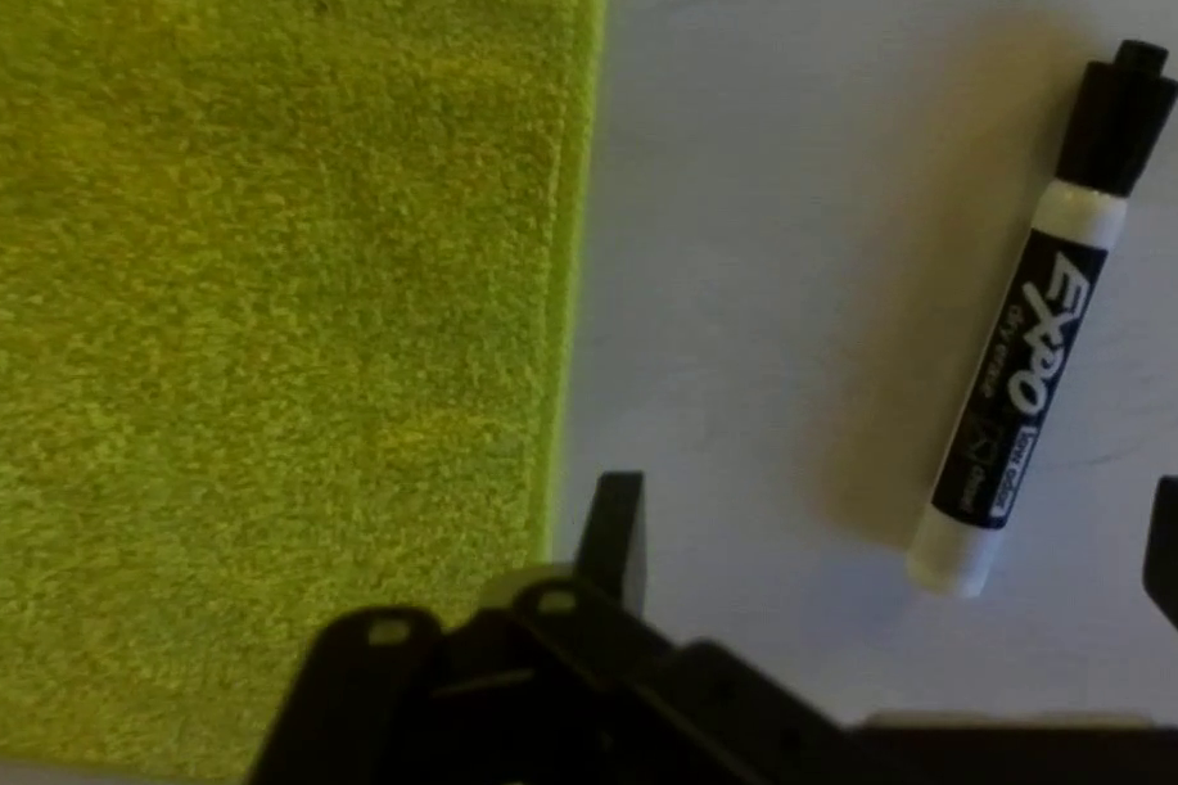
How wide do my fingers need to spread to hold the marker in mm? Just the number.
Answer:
16
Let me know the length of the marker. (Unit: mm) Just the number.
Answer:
126
